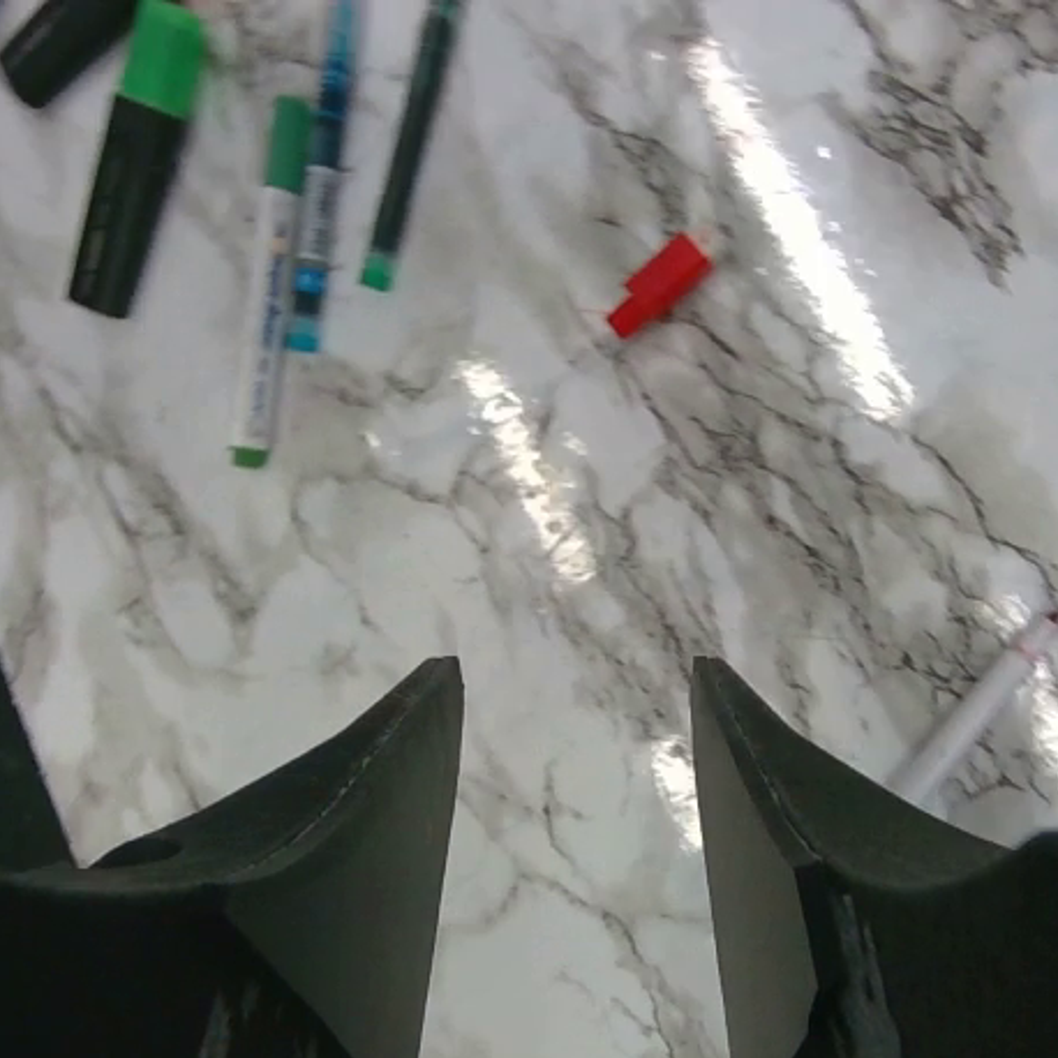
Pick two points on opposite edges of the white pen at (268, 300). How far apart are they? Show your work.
Actual size ≈ 12.2 cm
Edges: (250, 468), (290, 98)
Size in pixels = √((290 − 250)² + (468 − 98)²) = 372 px
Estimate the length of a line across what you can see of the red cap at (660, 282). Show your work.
Actual size ≈ 3.2 cm
Edges: (613, 325), (699, 248)
Size in pixels = √((699 − 613)² + (325 − 248)²) = 115 px
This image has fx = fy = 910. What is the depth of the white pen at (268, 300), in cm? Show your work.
Distance = focal length × actual size ÷ size in pixels = 910 × 12.2 ÷ 372 = 29.8 cm
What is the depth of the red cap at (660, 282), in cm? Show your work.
Distance = focal length × actual size ÷ size in pixels = 910 × 3.2 ÷ 115 = 25.3 cm
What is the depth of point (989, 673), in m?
0.245
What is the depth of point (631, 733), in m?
0.278
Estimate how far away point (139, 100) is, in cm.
30.2
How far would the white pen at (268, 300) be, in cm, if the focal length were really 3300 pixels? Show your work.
Distance = focal length × actual size ÷ size in pixels = 3300 × 12.2 ÷ 372 = 108.2 cm
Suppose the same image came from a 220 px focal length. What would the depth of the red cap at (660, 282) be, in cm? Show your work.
Distance = focal length × actual size ÷ size in pixels = 220 × 3.2 ÷ 115 = 6.1 cm
